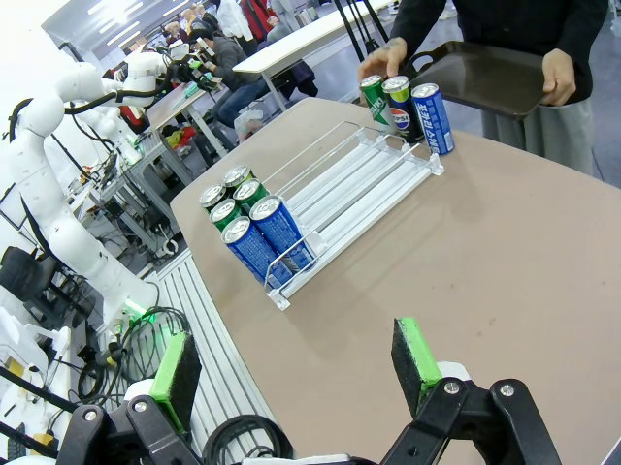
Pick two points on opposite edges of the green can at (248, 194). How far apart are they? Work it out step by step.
Physical size ≈ 4.6 cm
Edges: (239, 203), (260, 184)
Apparent size = √((260 − 239)² + (203 − 184)²) = 28 px
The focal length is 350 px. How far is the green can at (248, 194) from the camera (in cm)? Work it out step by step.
Depth = focal length × physical size ÷ apparent size = 350 × 4.6 ÷ 28 = 57.5 cm
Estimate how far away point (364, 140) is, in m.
0.765
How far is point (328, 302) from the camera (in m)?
0.525
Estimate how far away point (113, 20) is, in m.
3.915
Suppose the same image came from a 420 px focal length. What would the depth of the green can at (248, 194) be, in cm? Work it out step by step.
Depth = focal length × physical size ÷ apparent size = 420 × 4.6 ÷ 28 = 69.0 cm
